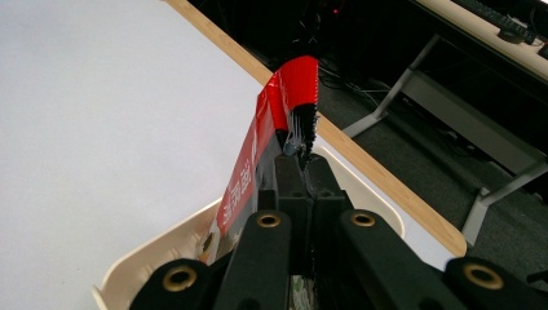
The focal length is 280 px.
I need to know which of pixel column 303, row 32 and pixel column 339, row 202 is farther from the camera. Answer: Pixel column 303, row 32
What's farther from the viewpoint: pixel column 353, row 244 or pixel column 109, row 150? Answer: Pixel column 109, row 150
What's the depth to pixel column 530, row 273? Round it. Answer: 139 centimetres
Which one is less deep in the scene, pixel column 389, row 207 or pixel column 409, row 106? Answer: Pixel column 389, row 207
